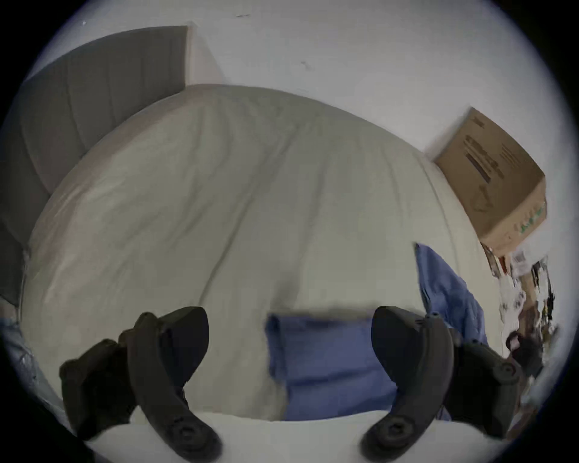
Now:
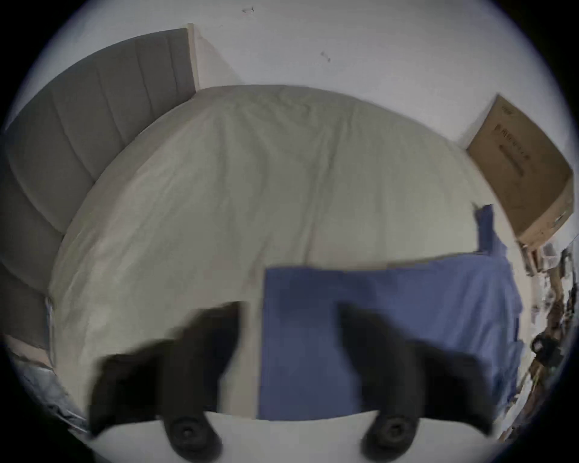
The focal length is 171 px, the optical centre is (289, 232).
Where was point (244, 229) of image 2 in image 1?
[203, 188]
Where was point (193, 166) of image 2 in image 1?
[171, 144]
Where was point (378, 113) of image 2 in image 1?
[345, 119]
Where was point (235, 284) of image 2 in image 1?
[187, 224]
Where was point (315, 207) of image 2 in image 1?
[263, 178]
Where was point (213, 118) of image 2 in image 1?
[195, 110]
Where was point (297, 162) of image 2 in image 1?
[256, 147]
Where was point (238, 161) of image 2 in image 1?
[208, 143]
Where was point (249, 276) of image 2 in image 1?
[200, 220]
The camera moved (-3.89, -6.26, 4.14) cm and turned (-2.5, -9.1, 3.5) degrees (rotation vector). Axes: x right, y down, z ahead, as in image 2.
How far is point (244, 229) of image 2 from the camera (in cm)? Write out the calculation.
Same point in image 1: (203, 188)
Lens distortion: too large to triangulate
Depth ≈ 19.3 cm
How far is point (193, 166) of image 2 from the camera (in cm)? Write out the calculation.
Same point in image 1: (171, 144)
Lens distortion: too large to triangulate
Depth ≈ 24.4 cm
